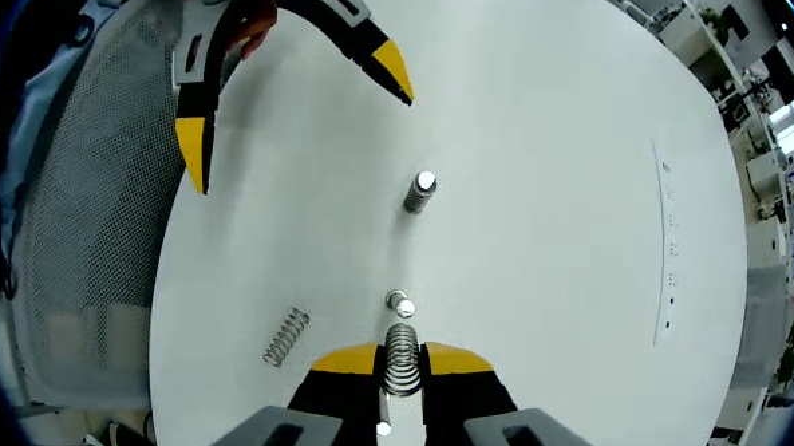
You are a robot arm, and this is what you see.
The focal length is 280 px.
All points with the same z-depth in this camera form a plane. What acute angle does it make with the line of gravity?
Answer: About 78°
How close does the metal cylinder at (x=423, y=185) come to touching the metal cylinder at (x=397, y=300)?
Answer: About 6.1 centimetres
